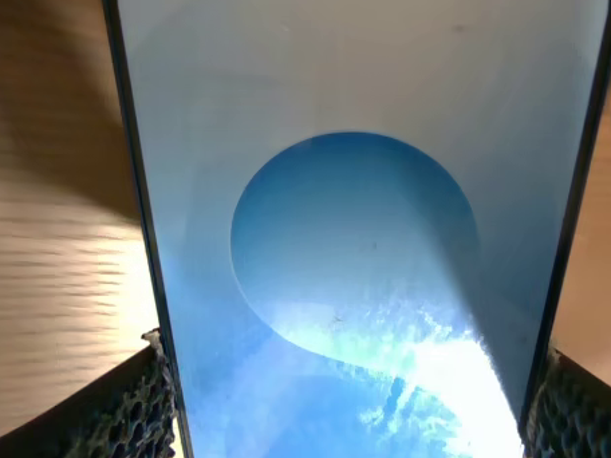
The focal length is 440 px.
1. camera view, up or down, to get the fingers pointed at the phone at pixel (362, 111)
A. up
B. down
A
